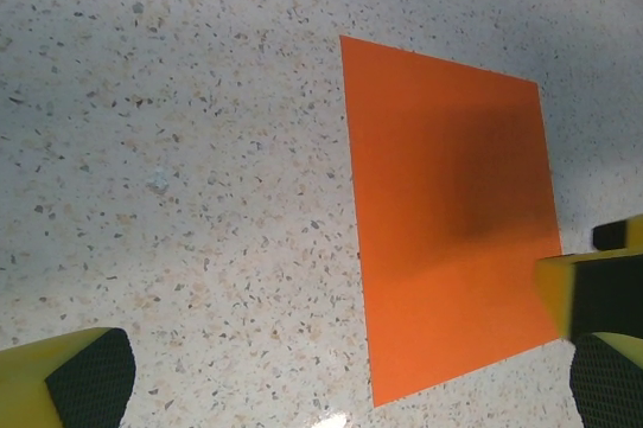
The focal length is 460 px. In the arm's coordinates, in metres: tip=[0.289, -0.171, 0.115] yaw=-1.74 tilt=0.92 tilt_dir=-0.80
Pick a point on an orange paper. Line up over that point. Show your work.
Orange paper: pixel (457, 212)
Spot straight below the gripper: (182, 321)
Offset right in the picture ≈ 0.159 m
Offset up in the picture ≈ 0.059 m
Picture right, in the arm's axes = (cos(yaw), sin(yaw)) = (cos(-1.74), sin(-1.74)) = (-0.168, -0.986)
Picture up, in the arm's axes = (-sin(yaw), cos(yaw)) = (0.986, -0.168)
Move = offset right × picture right + offset up × picture up = 0.159 × (-0.168, -0.986) + 0.059 × (0.986, -0.168) = (0.031, -0.167) m
Target = tip + move = (0.289, -0.171) + (0.031, -0.167) = (0.320, -0.338) m
Distance to move = √(0.031² + (-0.167)²) = 0.170 m
Lined up already (within 0.02 m)? 0.170 ≥ 0.02, so no
